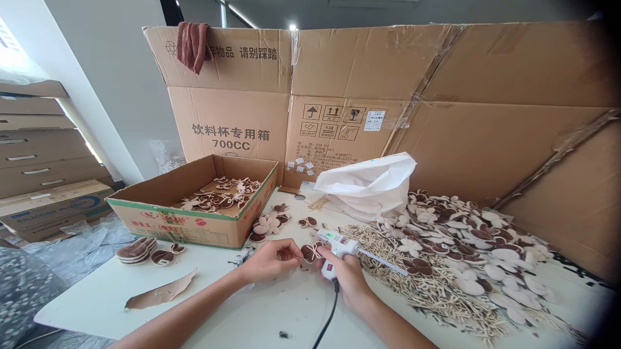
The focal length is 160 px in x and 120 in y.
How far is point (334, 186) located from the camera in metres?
0.57

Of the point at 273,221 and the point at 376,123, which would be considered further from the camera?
the point at 376,123

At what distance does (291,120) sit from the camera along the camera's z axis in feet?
1.92

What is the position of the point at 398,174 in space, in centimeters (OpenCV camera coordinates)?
(21.5, 0.2, 42.1)

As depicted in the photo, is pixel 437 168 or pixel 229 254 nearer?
pixel 229 254

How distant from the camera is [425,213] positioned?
1.998ft

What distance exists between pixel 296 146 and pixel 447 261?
65.4 centimetres

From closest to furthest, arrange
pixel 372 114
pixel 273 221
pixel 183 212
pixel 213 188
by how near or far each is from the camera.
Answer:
pixel 183 212, pixel 273 221, pixel 372 114, pixel 213 188

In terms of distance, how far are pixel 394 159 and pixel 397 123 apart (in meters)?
0.23

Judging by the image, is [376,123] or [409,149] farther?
[409,149]

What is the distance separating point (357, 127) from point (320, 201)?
40.4 cm

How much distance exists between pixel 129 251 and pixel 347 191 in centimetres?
58.5

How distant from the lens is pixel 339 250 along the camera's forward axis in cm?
36.6

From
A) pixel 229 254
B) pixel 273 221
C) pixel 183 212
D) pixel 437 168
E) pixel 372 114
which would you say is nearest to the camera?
pixel 183 212

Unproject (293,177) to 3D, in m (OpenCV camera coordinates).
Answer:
(-0.081, 0.018, 0.711)

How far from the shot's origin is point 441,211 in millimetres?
643

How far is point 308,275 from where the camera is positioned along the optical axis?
0.37m

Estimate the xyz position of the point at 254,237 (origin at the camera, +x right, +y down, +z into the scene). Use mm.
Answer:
(-161, 237, 428)

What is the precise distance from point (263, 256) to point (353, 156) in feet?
1.72

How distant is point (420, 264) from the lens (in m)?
0.42

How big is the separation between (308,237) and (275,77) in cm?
68.5

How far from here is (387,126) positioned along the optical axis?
565mm

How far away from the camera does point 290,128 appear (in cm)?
60.2
